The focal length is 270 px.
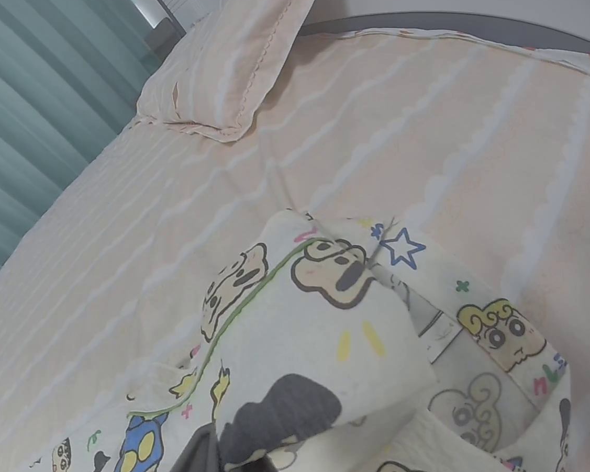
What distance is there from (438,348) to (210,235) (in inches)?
8.25

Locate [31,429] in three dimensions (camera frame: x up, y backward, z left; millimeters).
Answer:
(-221, -161, 295)

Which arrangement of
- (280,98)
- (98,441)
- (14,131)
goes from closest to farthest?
1. (98,441)
2. (280,98)
3. (14,131)

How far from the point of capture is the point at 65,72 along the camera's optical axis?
90.9 cm

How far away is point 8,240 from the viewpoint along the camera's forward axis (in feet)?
3.005

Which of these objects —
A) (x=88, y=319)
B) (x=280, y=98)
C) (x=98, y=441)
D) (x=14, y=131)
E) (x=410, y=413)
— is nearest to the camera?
(x=410, y=413)

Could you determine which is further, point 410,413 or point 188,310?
point 188,310

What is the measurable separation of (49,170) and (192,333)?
4.727 feet

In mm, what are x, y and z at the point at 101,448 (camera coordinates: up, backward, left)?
(-168, -134, 145)

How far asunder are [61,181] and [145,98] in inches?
32.32

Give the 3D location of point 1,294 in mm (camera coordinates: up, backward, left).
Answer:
(-150, -523, 929)

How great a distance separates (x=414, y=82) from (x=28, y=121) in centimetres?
150.1

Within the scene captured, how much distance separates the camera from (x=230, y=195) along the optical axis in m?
0.285

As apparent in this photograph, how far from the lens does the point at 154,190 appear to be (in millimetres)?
383

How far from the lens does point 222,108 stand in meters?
0.392

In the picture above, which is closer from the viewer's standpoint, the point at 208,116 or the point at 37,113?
the point at 208,116

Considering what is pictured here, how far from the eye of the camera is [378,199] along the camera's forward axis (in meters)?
0.213

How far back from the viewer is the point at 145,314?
0.218 m

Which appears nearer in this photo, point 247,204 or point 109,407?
point 109,407

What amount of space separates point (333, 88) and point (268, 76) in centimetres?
11.2

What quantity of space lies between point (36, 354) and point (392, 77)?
61.6 centimetres

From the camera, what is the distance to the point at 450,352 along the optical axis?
0.429ft

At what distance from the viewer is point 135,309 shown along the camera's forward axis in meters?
0.227
